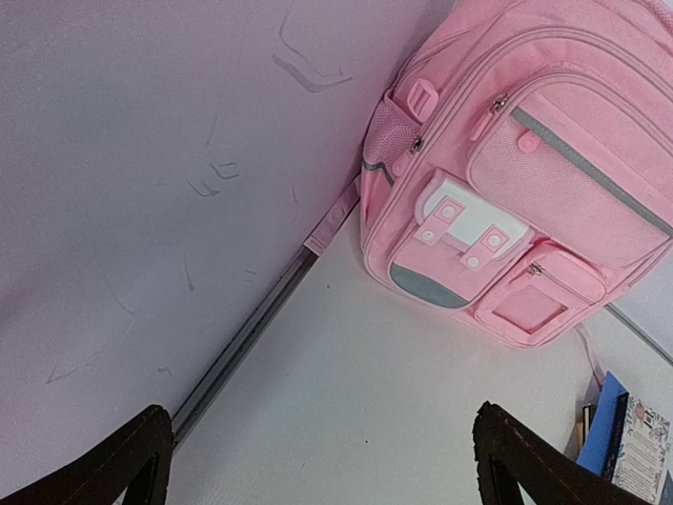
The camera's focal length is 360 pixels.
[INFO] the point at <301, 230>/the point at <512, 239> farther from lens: The point at <301, 230>
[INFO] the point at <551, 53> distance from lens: 7.8 inches
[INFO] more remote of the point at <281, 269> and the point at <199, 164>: The point at <281, 269>
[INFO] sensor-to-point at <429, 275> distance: 15.4 inches
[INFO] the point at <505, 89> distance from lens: 9.2 inches
